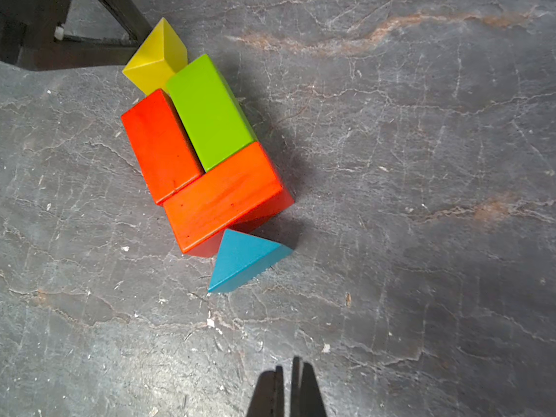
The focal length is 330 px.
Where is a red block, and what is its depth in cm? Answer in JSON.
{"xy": [168, 162], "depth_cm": 17.8}
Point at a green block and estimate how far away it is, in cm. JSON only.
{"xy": [220, 133], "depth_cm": 17.4}
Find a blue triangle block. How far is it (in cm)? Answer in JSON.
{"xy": [246, 255], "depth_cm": 15.7}
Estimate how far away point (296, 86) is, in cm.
20.2
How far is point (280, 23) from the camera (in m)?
0.215
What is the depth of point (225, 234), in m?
0.160
